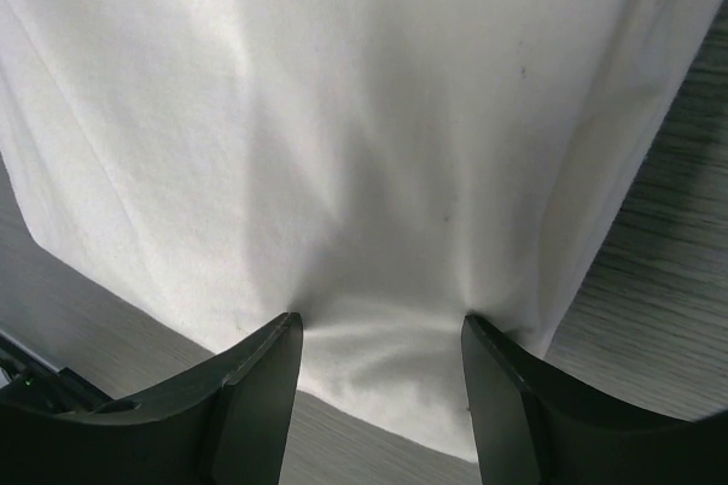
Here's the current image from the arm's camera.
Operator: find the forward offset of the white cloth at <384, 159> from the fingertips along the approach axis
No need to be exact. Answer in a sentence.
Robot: To be level with the white cloth at <384, 159>, the gripper must still advance 1 inch.
